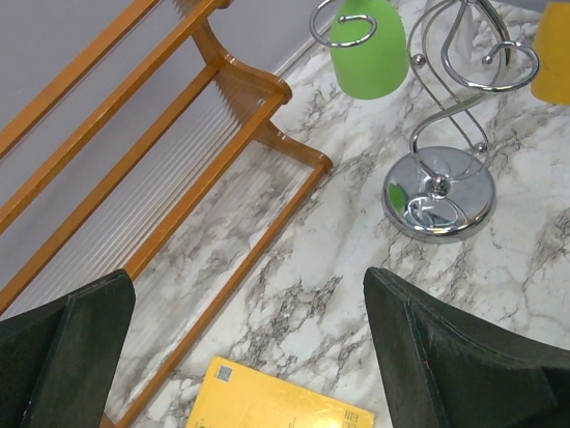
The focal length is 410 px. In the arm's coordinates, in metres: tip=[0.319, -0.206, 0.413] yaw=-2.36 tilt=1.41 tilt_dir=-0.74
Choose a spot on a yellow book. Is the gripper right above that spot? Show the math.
Yellow book: at (254, 421)
Spot straight below the gripper: (350, 402)
Gap right in the picture ≈ -0.117 m
Gap up in the picture ≈ -0.017 m
Picture right, in the arm's axes = (cos(yaw), sin(yaw)) = (cos(-2.36), sin(-2.36)) = (-0.710, -0.704)
Picture up, in the arm's axes = (-sin(yaw), cos(yaw)) = (0.704, -0.710)
Move = gap right × picture right + gap up × picture up = -0.117 × (-0.710, -0.704) + (-0.017) × (0.704, -0.710) = (0.071, 0.094) m
Goal = tip + move = (0.319, -0.206) + (0.071, 0.094) = (0.390, -0.112) m
Length of the move = √(0.071² + 0.094²) = 0.118 m
Lined up (within 0.02 m)? 0.118 ≥ 0.02, so no
